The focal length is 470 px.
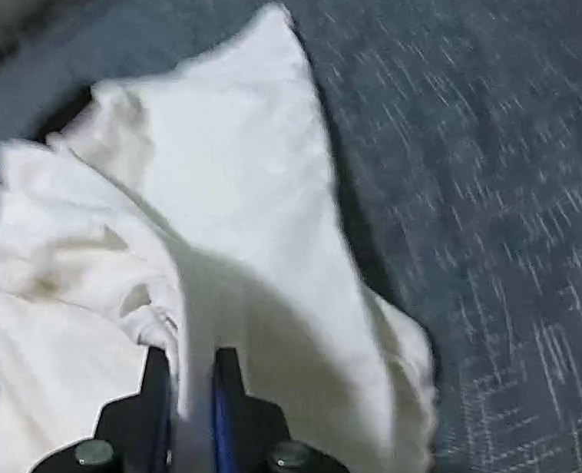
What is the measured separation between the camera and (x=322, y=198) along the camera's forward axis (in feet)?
0.650

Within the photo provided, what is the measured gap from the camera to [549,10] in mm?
224

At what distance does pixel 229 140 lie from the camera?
10.55 inches

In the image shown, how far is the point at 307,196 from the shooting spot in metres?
0.203

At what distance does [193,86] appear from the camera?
329 millimetres

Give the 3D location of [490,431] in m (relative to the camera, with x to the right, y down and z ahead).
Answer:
(0.066, 0.060, 0.133)

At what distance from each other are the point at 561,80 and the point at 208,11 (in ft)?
1.240

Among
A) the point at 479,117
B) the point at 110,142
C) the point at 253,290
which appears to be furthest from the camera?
the point at 110,142

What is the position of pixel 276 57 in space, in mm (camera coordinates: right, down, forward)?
(-7, -119, 302)

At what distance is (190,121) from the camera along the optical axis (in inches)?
11.83

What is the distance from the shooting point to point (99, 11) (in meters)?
0.697

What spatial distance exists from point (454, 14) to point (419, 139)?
0.349ft

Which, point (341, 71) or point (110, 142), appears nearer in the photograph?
point (341, 71)

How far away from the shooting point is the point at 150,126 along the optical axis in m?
0.327

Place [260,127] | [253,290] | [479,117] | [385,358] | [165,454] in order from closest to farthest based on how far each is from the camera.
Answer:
1. [165,454]
2. [385,358]
3. [253,290]
4. [479,117]
5. [260,127]

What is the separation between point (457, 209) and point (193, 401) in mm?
131

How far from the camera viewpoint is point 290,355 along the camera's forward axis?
160 millimetres

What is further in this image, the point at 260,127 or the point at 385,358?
the point at 260,127

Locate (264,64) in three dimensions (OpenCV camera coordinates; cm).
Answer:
(-1.5, -11.4, 30.3)

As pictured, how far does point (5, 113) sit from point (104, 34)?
0.686 ft

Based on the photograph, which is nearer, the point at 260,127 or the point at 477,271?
the point at 477,271

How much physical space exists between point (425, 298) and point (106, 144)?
26.0 centimetres

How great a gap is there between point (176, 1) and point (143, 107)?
10.77 inches
